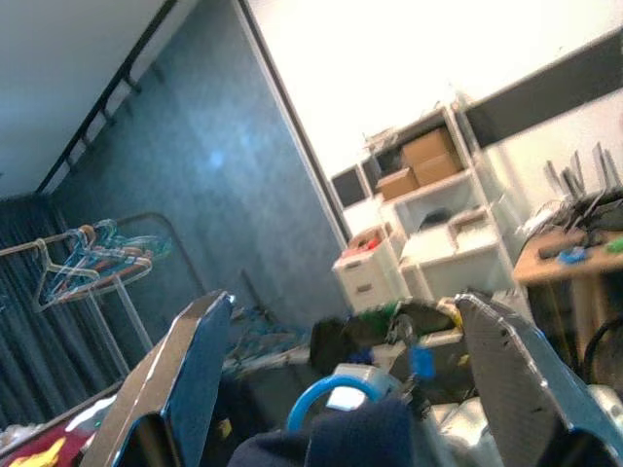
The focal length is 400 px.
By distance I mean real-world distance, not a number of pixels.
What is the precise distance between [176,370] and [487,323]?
0.07m

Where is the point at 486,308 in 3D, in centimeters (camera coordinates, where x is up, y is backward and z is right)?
(-1.9, -9.8, 4.2)

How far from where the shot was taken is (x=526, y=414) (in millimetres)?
75

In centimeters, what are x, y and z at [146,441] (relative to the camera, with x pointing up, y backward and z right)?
(-3.5, -6.7, -2.9)

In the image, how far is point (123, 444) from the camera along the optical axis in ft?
0.21

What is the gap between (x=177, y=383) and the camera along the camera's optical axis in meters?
0.07

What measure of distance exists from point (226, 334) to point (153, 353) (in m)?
0.02

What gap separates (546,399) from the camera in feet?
0.23

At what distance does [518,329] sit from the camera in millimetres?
86

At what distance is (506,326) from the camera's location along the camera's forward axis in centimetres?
8.8

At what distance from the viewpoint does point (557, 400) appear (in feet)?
0.22

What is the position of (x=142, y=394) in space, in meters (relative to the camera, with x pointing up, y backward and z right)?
(-0.028, -0.070, -0.030)

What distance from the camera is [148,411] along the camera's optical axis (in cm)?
6.6

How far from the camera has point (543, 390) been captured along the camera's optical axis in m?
0.07
